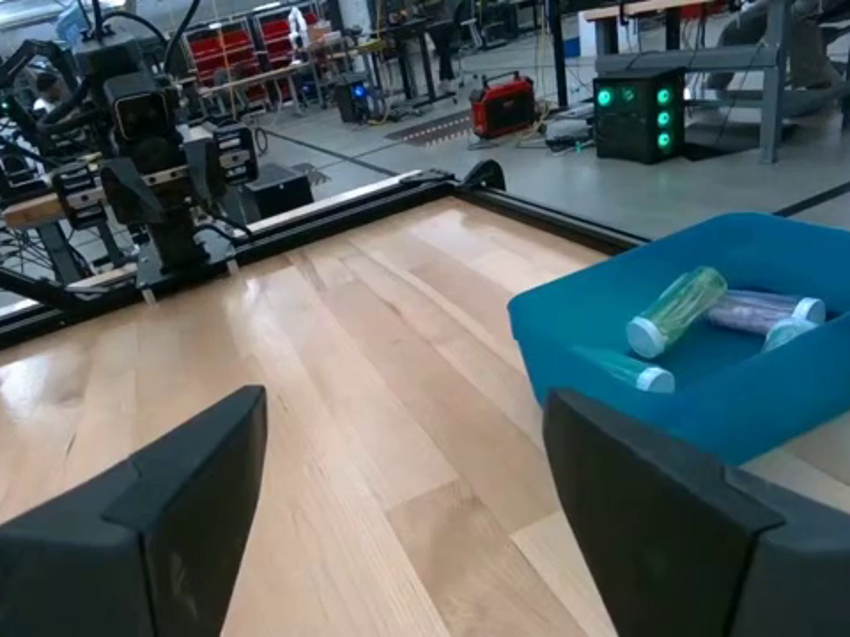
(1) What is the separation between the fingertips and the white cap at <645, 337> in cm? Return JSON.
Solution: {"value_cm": 30.6}
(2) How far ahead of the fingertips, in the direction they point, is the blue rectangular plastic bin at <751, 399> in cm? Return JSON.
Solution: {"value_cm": 13.3}
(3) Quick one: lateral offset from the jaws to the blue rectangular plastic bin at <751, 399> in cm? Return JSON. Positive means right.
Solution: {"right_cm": 16.8}
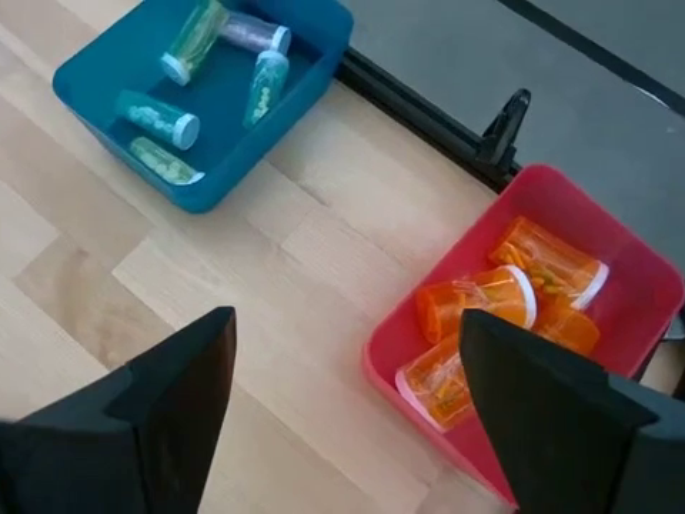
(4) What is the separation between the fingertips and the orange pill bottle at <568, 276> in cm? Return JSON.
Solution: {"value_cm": 26.9}
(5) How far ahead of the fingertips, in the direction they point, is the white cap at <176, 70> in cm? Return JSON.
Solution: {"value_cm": 29.5}
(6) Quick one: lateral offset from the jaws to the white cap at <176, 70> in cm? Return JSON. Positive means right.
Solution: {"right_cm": -11.1}
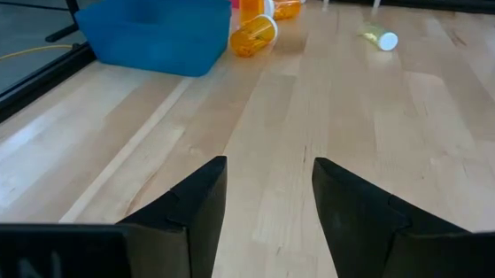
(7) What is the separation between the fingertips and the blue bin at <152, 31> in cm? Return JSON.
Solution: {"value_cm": 29.5}
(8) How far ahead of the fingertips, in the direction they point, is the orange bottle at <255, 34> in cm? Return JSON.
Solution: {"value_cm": 34.0}
